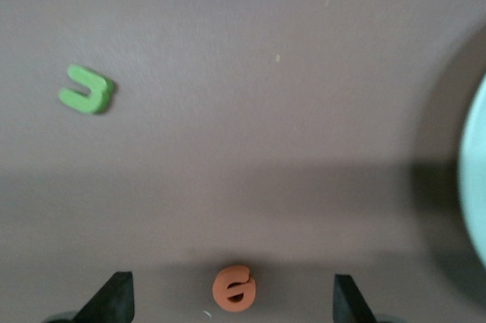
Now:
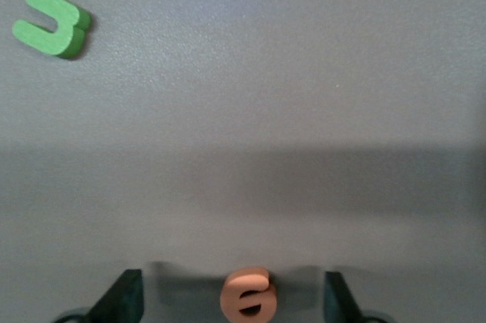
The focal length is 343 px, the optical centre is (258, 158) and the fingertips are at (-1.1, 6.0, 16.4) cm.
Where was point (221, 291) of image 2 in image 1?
[213, 283]
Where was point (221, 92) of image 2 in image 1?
[209, 135]
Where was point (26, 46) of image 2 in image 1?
[68, 106]
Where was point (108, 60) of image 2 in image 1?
[127, 114]
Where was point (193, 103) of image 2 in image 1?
[189, 143]
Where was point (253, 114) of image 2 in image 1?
[233, 150]
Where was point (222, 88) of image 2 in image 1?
[210, 132]
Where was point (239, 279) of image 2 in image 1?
[226, 273]
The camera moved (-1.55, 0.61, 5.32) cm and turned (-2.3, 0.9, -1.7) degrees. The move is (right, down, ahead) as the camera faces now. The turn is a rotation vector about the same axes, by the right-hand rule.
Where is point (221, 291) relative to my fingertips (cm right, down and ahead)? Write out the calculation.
Match in image 1: (213, 283)
Lens distortion: small
Without the rotation = (213, 283) rotated by (2.3, -0.9, 1.7) degrees = (205, 266)
Parallax in y = 266 - 291 = -25 px
Pixels from centre = 266 - 158 = 108 px
Depth = (focal length · move down - pixels from centre · move ahead) / parallax = (343 · 0.61 - 108 · 5.32) / (-25) = (209.23 - 574.56) / (-25) = -365.33 / (-25) = 14.6 cm
Right of the camera = (x - centre x) · depth / focal length = (221 - 258) · 14.6 / 343 = -1.6 cm
Down from the camera = (y - centre y) · depth / focal length = (291 - 158) · 14.6 / 343 = 5.7 cm
Offset = (right, down, depth) - fingertips = (-1.6, 5.7, 14.6) - (-1.1, 6.0, 16.4) = (-0.5, -0.3, -1.8) cm
Would closing now pinch that exact spot? yes
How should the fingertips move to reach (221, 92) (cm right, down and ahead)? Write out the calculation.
Match in image 1: (209, 135)
Lens distortion: small
Without the rotation = (209, 135) rotated by (2.3, -0.9, 1.7) degrees = (204, 120)
Parallax in y = 120 - 92 = 28 px
Pixels from centre = 120 - 158 = -38 px
Depth = (focal length · move down - pixels from centre · move ahead) / parallax = (343 · 0.61 - (-38) · 5.32) / 28 = (209.23 - (-202.16)) / 28 = 411.39 / 28 = 14.7 cm
Right of the camera = (x - centre x) · depth / focal length = (221 - 258) · 14.7 / 343 = -1.6 cm
Down from the camera = (y - centre y) · depth / focal length = (92 - 158) · 14.7 / 343 = -2.8 cm
Offset = (right, down, depth) - fingertips = (-1.6, -2.8, 14.7) - (-1.1, 6.0, 16.4) = (-0.5, -8.8, -1.7) cm
Would closing now pinch that exact spot? no
